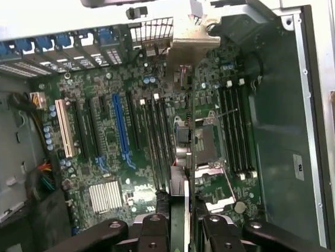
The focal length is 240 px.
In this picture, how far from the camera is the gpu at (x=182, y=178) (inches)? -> About 5.7 inches
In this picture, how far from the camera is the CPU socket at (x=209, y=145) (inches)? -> About 14.8 inches
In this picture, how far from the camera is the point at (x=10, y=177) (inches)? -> About 10.6 inches
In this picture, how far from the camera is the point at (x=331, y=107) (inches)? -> About 16.3 inches
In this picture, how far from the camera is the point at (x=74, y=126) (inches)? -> About 14.1 inches
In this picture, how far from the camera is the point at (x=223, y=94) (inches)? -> About 14.6 inches
